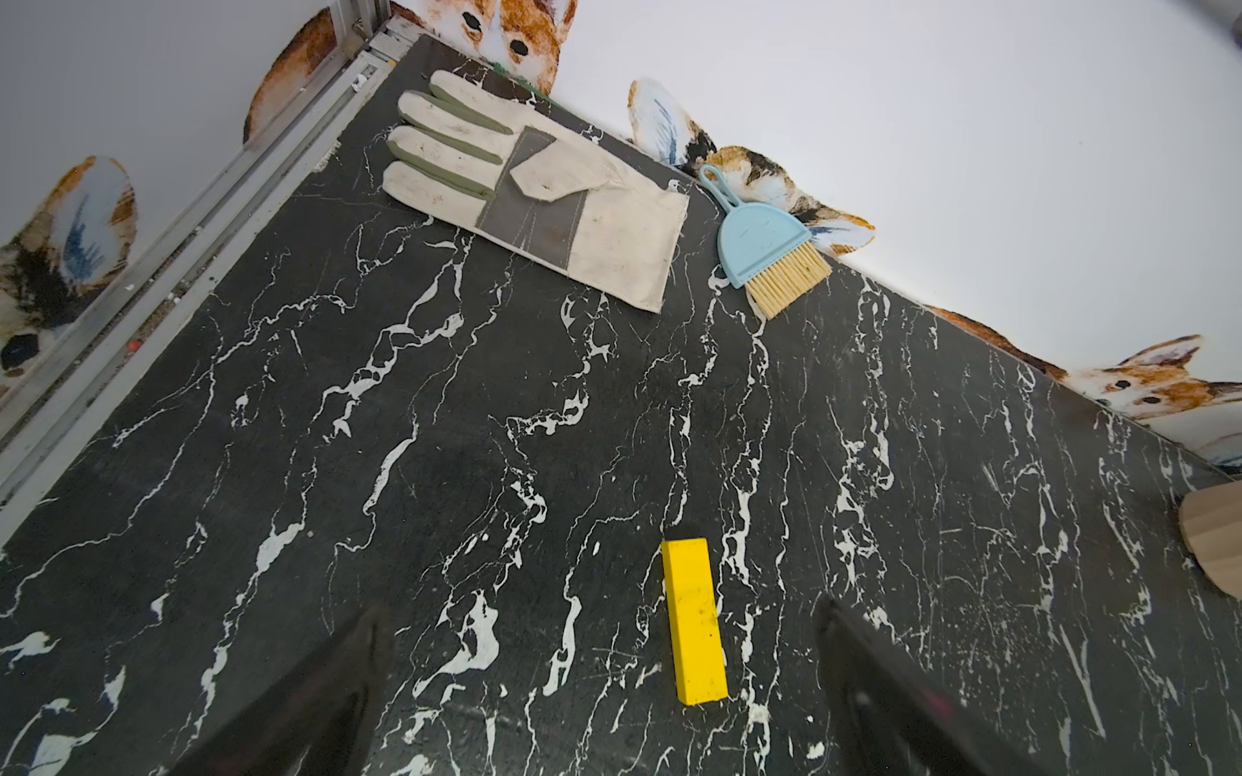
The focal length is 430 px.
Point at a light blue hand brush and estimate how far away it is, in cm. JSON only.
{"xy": [773, 262], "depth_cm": 42.2}
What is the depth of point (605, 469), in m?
0.315
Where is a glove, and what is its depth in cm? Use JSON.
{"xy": [493, 168], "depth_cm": 36.4}
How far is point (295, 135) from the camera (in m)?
0.348
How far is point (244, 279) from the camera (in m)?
0.287
